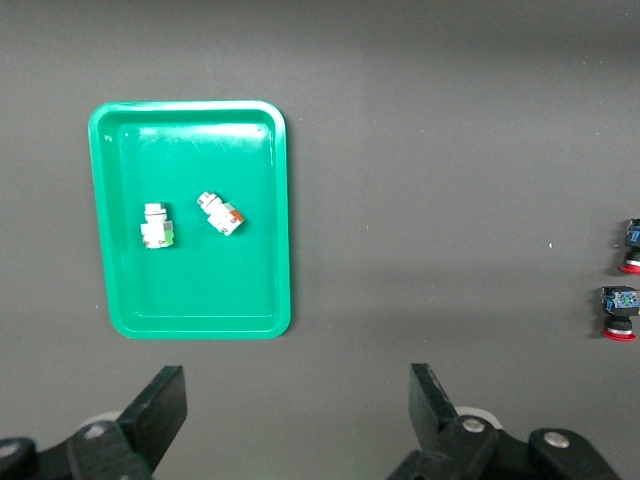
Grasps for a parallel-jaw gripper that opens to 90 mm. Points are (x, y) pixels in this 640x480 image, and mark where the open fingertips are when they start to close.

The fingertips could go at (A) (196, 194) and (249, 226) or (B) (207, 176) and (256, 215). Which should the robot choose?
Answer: A

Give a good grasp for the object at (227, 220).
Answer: [[208, 229], [240, 195]]

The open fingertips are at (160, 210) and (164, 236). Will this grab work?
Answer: No

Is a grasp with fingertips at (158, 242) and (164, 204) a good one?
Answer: No

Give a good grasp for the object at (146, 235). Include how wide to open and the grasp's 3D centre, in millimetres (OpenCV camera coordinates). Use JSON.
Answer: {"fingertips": [[158, 193], [165, 253]], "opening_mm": 87, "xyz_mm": [-230, -30, 555]}

